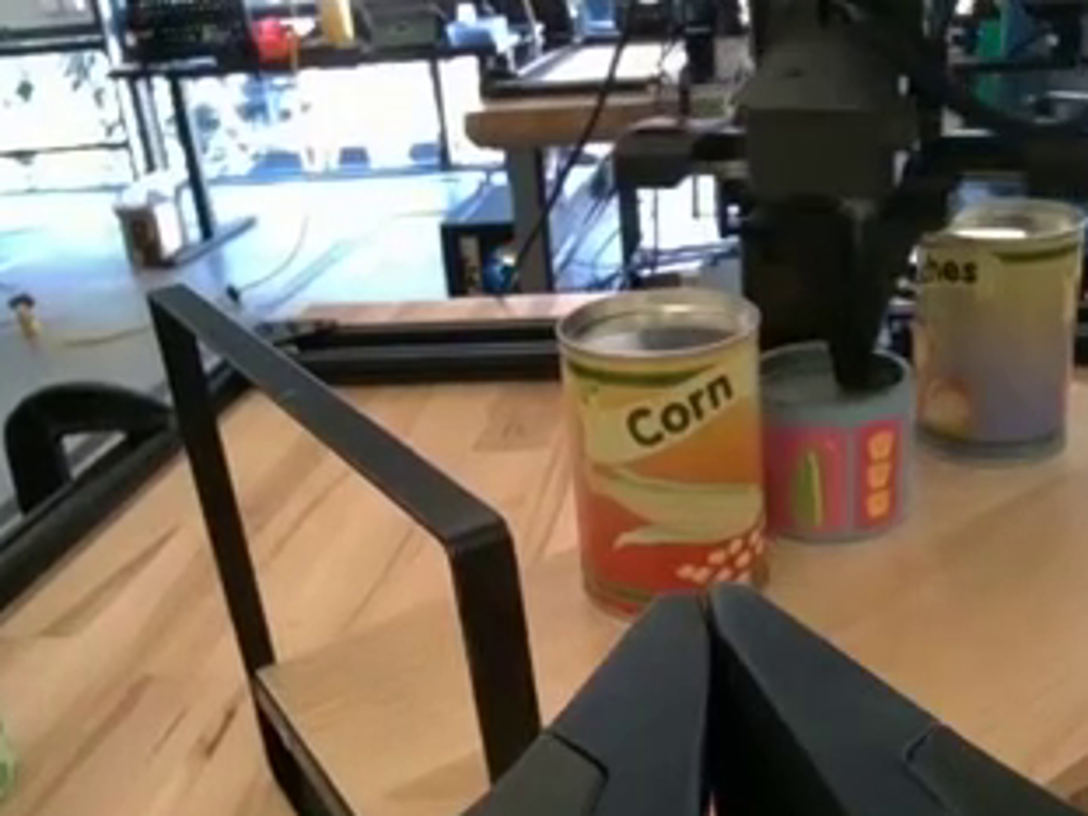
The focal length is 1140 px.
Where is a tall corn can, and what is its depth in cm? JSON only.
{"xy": [662, 344], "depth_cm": 36.3}
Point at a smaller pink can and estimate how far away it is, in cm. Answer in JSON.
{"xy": [841, 432], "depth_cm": 41.5}
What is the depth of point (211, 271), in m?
3.811
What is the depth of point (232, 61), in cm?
361.0
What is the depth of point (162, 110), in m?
4.073
